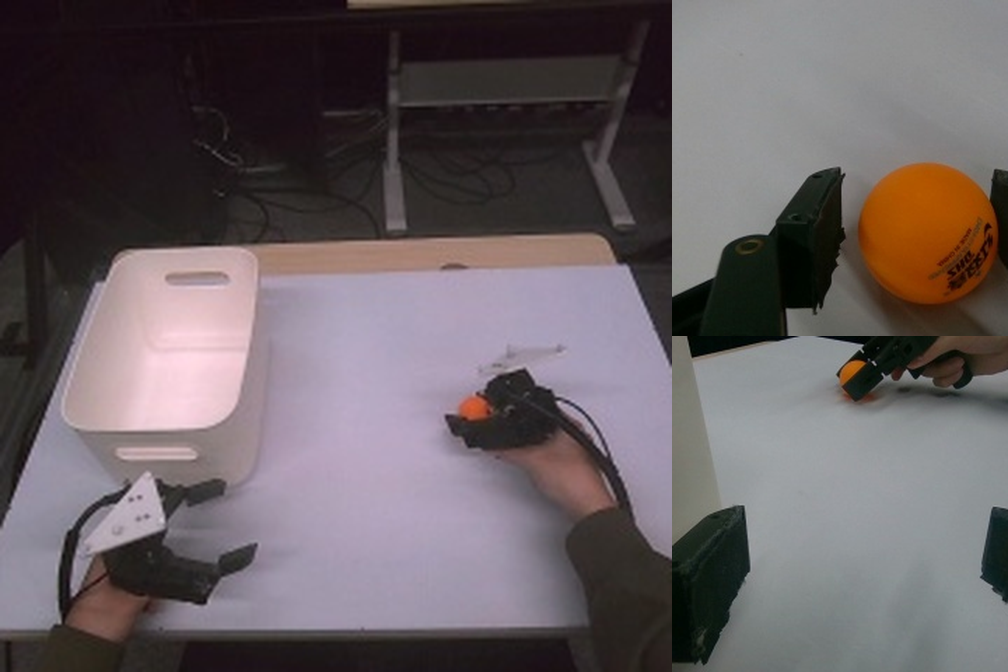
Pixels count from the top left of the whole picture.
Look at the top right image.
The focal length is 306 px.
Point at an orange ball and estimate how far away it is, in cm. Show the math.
Pixel: (926, 233)
Endpoints: (928, 163), (928, 304)
Size in the image = 304 − 163 = 141 px
Actual size ≈ 3.8 cm
Distance from the camera = focal length × actual size / size in the image = 306 × 3.8 / 141 = 8.2 cm
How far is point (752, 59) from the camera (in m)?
0.156
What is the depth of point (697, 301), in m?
0.060
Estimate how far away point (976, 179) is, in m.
0.117
